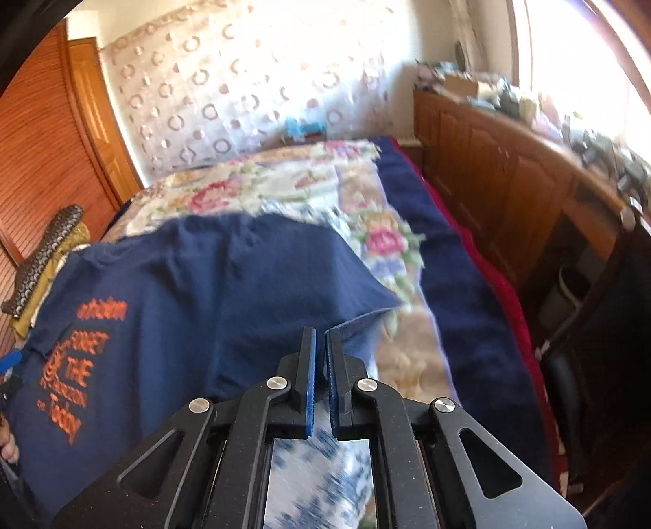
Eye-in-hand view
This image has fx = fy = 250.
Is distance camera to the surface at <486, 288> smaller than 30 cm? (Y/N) N
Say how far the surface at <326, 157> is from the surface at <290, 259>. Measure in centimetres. Straight line: 100.3 cm.
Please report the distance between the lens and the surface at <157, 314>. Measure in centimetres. About 20.0 cm.
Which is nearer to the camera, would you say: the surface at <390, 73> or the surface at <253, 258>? Closer: the surface at <253, 258>
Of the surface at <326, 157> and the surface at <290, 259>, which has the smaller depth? The surface at <290, 259> is closest.
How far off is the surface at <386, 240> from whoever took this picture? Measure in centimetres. Close to 63.8 cm.
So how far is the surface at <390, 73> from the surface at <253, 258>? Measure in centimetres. My estimate is 198.0 cm.
